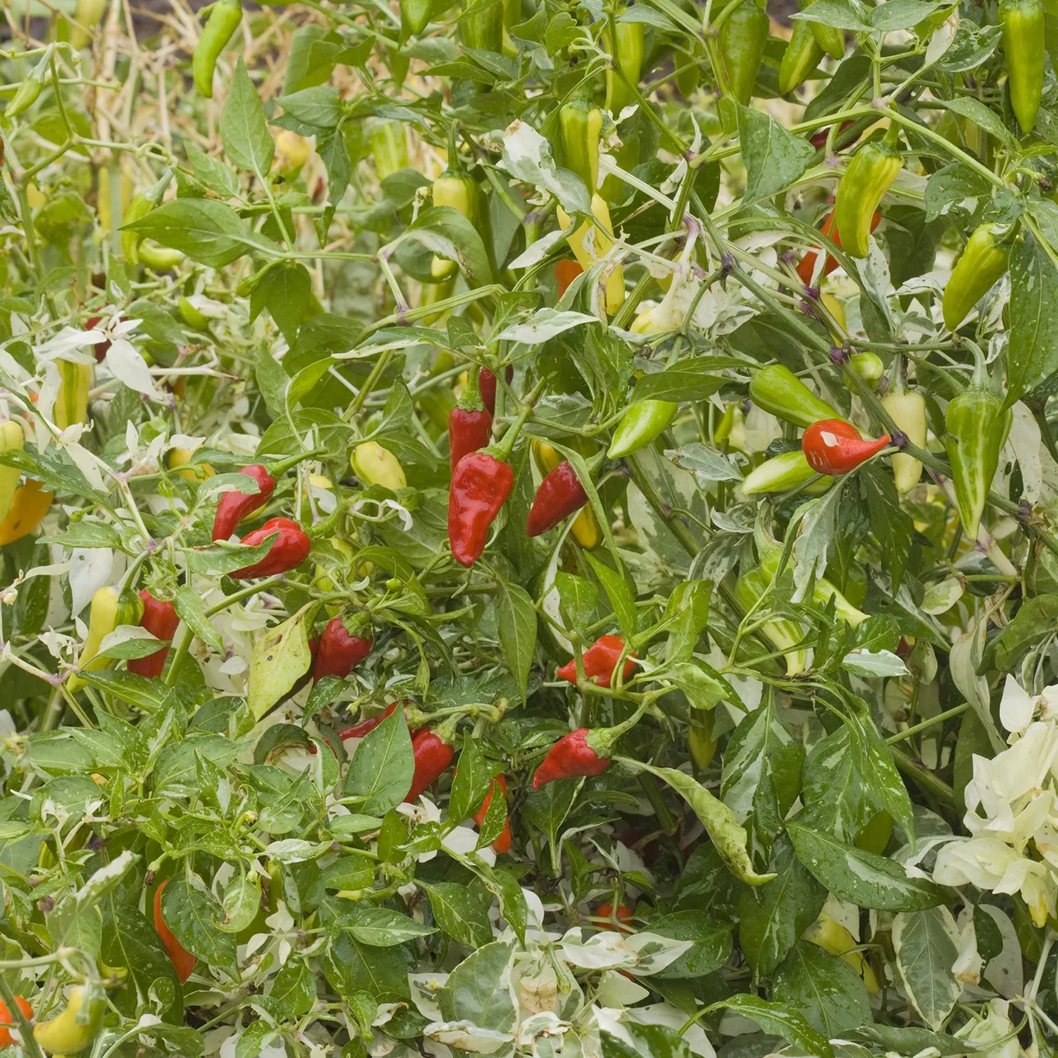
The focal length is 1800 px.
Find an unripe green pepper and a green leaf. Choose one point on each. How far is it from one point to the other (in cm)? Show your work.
Unripe green pepper: at (975, 443), depth ~ 67.8 cm
Green leaf: at (861, 874), depth ~ 66.3 cm
Difference across the image ~ 16.6 cm
Depth difference = 67.8 - 66.3 = 1.5 cm
Distance = sqrt(difference across the image**2 + depth difference**2) = sqrt(16.6**2 + 1.5**2) = 16.7 cm
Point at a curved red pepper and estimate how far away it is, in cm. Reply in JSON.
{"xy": [476, 502], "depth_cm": 68.0}
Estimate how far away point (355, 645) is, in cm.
70.1
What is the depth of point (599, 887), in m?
0.76
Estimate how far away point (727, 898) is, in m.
0.71
